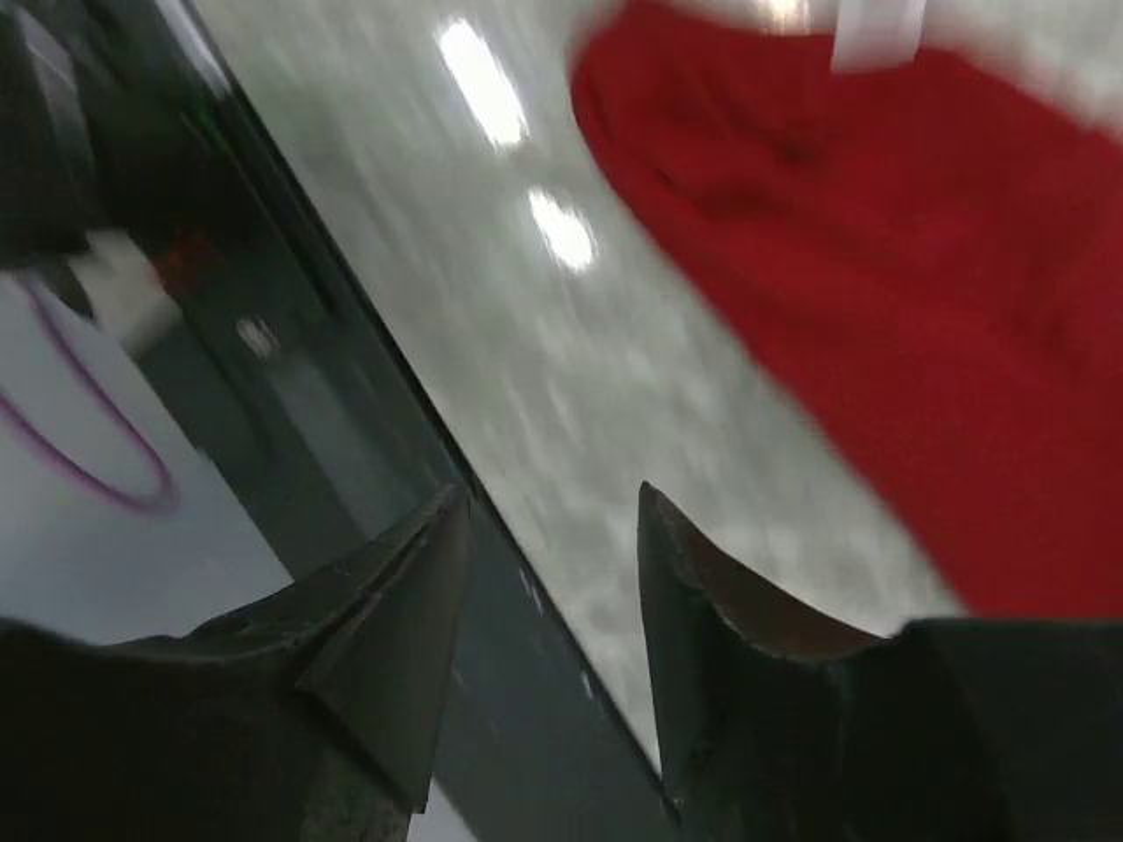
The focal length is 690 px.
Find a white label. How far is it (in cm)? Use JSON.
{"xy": [879, 30], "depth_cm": 23.3}
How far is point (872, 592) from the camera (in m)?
0.30
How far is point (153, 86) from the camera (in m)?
0.27
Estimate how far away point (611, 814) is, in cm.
36.5
